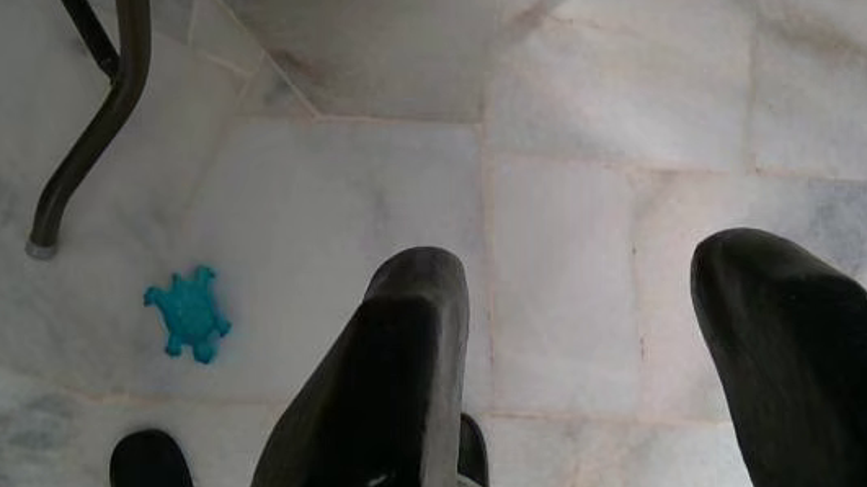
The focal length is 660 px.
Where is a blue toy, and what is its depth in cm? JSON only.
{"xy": [186, 316], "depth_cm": 63.8}
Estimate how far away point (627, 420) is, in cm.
63.9
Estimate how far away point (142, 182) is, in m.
0.669
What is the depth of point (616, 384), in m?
0.643
